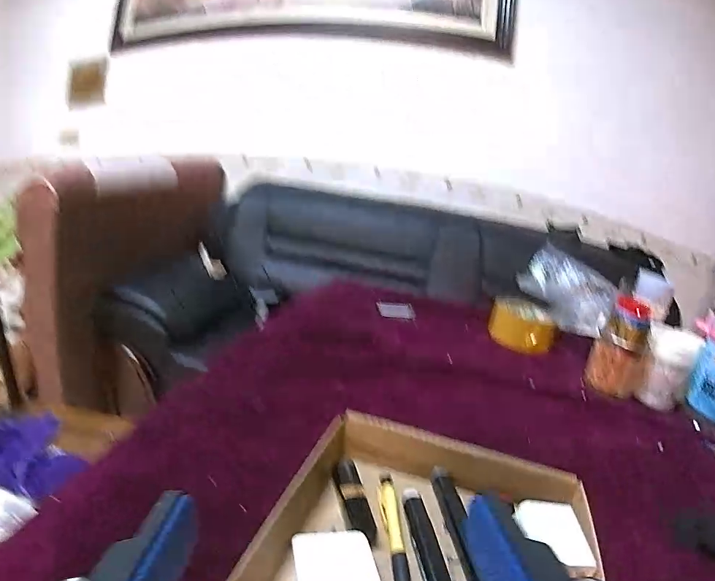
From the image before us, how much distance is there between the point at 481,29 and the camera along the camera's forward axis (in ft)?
5.11

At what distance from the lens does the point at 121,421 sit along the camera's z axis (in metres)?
0.74

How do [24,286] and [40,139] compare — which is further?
[40,139]

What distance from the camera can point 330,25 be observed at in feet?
5.44

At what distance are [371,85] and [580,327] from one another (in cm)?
121.1

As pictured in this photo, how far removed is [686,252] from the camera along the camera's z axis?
158.9cm

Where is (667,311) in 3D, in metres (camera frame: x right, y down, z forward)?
(0.507, 0.006, 0.608)

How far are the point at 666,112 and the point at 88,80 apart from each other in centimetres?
273.9

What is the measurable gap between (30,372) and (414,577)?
1.42 metres

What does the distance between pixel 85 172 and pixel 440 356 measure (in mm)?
1114

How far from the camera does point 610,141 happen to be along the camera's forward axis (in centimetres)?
157.2

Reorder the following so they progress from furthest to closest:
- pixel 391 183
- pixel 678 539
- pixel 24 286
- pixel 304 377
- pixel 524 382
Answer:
pixel 391 183 → pixel 24 286 → pixel 524 382 → pixel 304 377 → pixel 678 539

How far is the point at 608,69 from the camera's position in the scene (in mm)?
1497

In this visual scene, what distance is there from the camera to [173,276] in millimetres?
1414

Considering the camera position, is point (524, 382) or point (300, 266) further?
point (300, 266)

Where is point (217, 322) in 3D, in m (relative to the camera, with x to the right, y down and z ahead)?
(-0.457, 0.095, 1.413)

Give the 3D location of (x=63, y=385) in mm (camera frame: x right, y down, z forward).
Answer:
(-895, 253, 1131)

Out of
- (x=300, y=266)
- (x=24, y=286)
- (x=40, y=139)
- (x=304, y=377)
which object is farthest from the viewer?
(x=40, y=139)

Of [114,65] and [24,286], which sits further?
[114,65]

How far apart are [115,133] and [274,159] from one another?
894mm

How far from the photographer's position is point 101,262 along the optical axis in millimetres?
1204

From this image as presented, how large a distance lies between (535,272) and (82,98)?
2322 millimetres

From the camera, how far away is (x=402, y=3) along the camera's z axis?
158.9cm
